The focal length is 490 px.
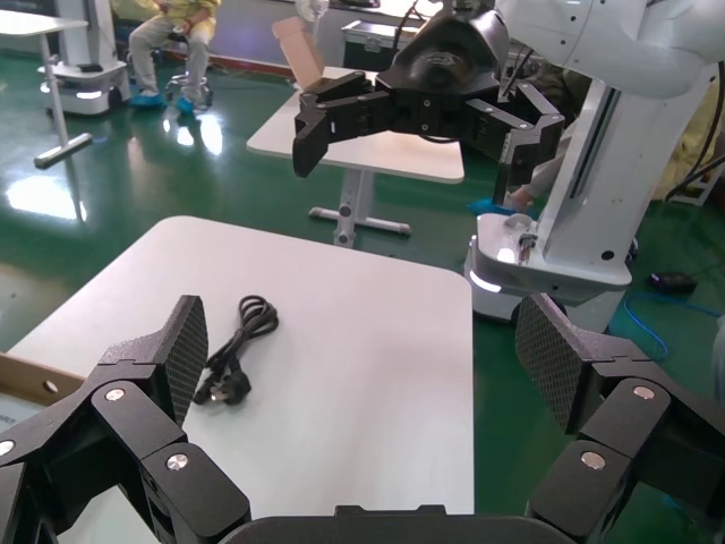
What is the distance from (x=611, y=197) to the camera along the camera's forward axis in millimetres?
1673

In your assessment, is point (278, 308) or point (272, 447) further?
point (278, 308)

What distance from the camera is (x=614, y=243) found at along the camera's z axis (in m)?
1.763

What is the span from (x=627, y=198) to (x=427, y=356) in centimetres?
127.6

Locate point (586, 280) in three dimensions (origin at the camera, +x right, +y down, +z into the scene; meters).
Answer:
(0.801, 0.031, 1.833)

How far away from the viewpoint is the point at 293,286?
80.5 centimetres

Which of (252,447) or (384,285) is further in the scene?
(384,285)

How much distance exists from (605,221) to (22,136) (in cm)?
344.3

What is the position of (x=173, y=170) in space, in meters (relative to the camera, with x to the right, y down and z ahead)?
(-1.142, -0.613, 2.905)

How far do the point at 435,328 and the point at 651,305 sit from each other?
2061mm

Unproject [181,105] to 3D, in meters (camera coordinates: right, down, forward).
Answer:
(-1.424, -1.306, 3.784)

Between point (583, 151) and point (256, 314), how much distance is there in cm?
133.2

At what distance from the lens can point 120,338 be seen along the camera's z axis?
648 mm

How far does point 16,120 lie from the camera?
3321mm

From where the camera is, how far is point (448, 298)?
0.831 metres

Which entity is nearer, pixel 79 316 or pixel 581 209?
pixel 79 316

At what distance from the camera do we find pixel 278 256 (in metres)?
0.876

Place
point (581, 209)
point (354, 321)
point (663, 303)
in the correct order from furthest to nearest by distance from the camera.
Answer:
point (663, 303)
point (581, 209)
point (354, 321)

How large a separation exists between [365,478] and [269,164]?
9.280 ft

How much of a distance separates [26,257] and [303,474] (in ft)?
6.659

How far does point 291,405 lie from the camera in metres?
0.593

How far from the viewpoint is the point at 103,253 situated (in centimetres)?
209.4

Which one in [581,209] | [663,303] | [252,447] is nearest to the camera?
[252,447]
